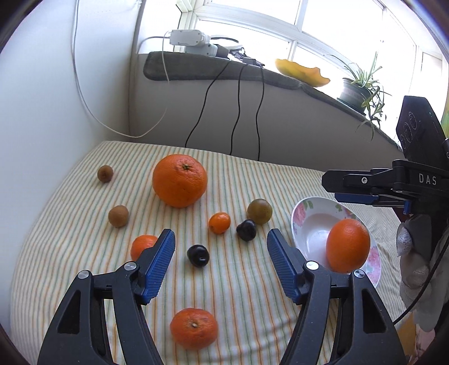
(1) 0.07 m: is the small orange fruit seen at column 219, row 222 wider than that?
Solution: no
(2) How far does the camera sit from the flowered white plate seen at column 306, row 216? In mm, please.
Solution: 228 mm
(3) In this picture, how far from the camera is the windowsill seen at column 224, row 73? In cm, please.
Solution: 36.4 cm
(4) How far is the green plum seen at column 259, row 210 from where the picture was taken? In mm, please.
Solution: 217 mm
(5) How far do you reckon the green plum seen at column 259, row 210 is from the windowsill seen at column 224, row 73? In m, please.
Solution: 0.348 m
